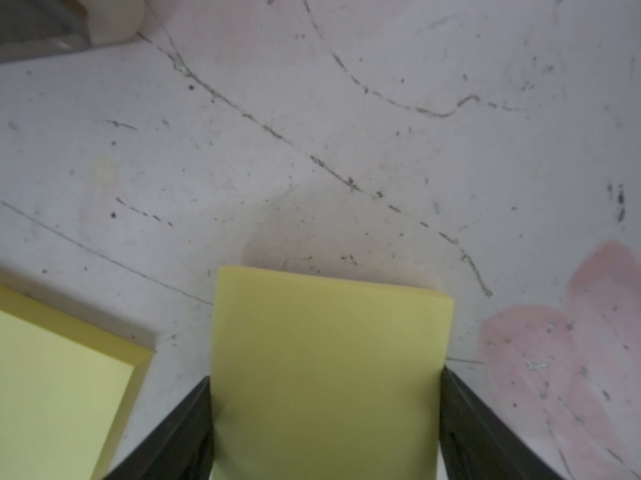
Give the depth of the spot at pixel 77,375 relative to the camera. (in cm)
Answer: 8.9 centimeters
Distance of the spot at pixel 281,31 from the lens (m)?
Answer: 0.093 meters
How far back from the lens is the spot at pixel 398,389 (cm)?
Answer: 8.3 centimeters
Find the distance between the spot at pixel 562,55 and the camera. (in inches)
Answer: 3.7 inches
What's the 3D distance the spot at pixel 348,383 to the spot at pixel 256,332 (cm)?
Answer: 3.1 centimeters
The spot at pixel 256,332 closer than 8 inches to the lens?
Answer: yes
